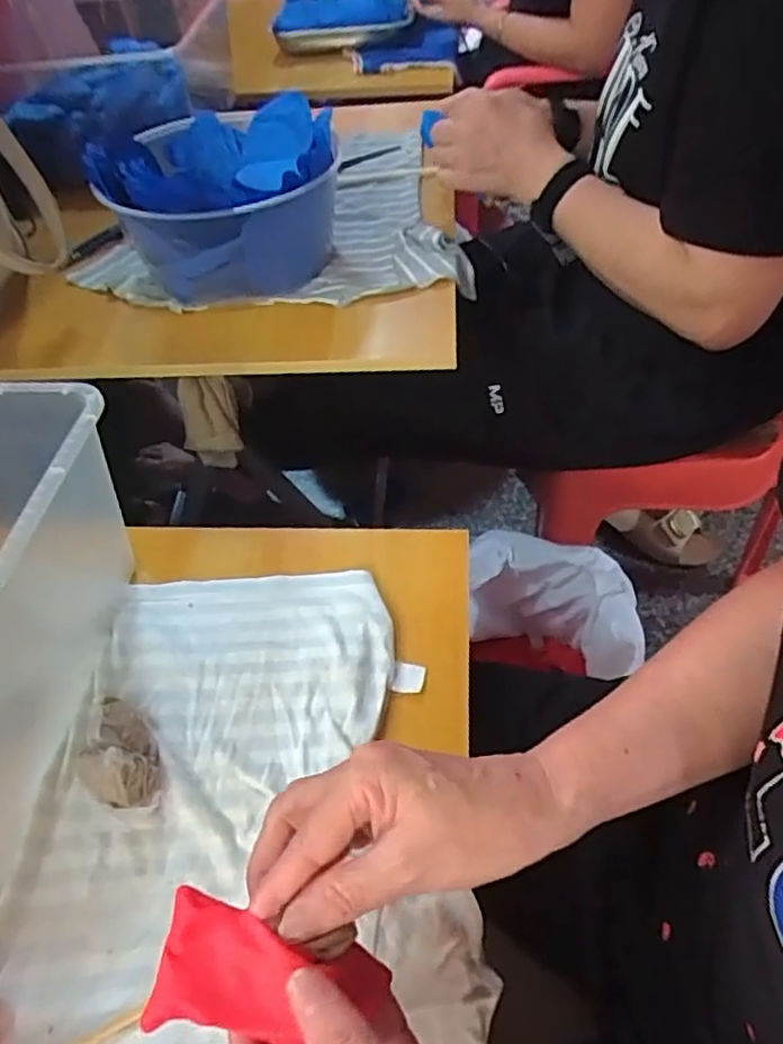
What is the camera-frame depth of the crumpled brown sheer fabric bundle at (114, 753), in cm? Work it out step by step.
Opposite edges: (119, 697), (119, 809)
Real span parallel to the image plane ≈ 6.5 cm
Span in the image = 809 − 697 = 112 px
Focal length ≈ 680 px
Depth = focal length × real span ÷ span in the image = 680 × 6.5 ÷ 112 = 39.5 cm
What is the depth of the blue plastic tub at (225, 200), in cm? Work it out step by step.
Opposite edges: (86, 173), (336, 173)
Real span parallel to the image plane ≈ 24.1 cm
Span in the image = 336 − 86 = 250 px
Depth = focal length × real span ÷ span in the image = 680 × 24.1 ÷ 250 = 65.6 cm
